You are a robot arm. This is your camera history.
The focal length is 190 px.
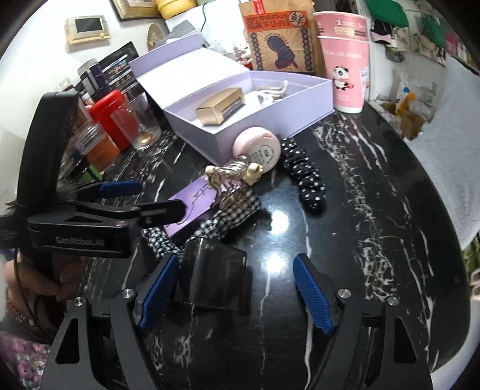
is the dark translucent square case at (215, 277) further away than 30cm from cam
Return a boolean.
False

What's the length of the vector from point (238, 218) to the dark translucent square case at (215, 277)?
6.0cm

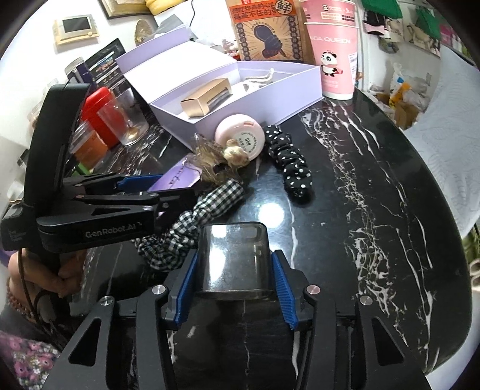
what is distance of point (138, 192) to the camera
18.3cm

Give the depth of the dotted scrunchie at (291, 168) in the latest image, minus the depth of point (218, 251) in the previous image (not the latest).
2.4cm

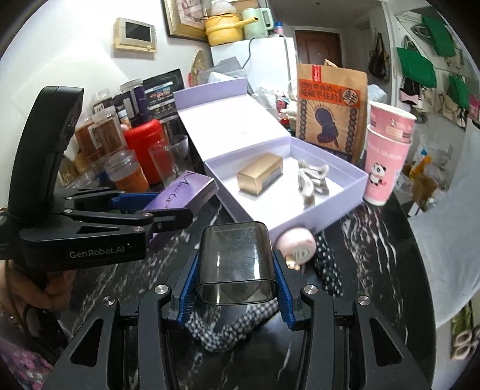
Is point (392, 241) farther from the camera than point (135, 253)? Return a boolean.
True

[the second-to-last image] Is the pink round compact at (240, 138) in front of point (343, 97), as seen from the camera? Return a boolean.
True

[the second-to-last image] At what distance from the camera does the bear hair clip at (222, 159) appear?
15.9cm

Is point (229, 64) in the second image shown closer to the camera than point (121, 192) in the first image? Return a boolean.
False

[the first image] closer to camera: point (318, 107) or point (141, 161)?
Point (318, 107)

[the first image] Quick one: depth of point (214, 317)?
12.3cm

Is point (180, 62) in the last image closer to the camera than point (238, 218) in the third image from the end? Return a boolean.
False

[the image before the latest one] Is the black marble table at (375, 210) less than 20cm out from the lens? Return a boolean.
True

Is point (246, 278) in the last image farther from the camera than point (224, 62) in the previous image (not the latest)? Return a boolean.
False

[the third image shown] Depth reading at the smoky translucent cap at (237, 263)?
9.3cm

